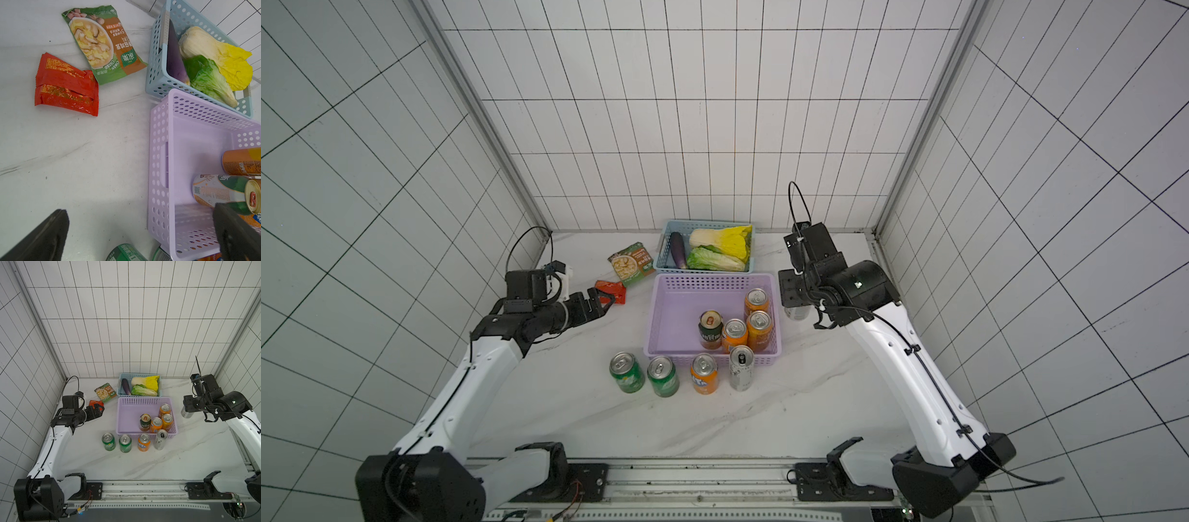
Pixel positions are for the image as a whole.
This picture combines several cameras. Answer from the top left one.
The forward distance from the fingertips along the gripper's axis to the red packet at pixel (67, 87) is 0.177 m.
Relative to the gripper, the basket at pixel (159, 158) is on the right.
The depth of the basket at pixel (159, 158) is 0.266 m.
